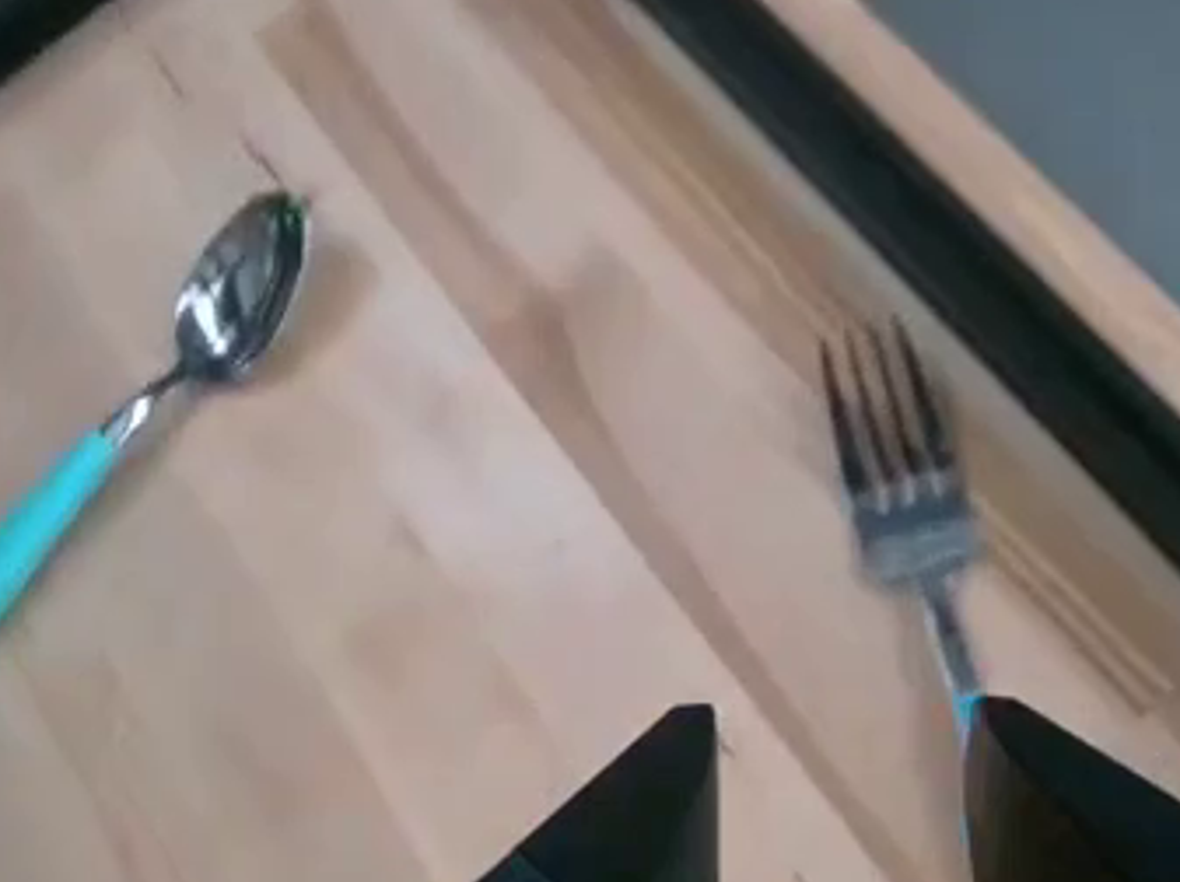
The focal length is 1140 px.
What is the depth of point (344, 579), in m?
0.30
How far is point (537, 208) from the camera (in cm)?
32.1
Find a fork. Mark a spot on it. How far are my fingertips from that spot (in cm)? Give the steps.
Where the fingertips would meet: pixel (841, 744), depth ≈ 10.9 cm
Fork: pixel (905, 540), depth ≈ 27.3 cm
Forward = object depth − fingertip depth = 27.3 − 10.9 = 16.4 cm
Right of the fingertips ≈ 3.1 cm
Down from the fingertips ≈ -2.1 cm
Distance = √(forward² + right² + down²) = √(16.4² + 3.1² + (-2.1)²) = 16.8 cm
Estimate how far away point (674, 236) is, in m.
0.31
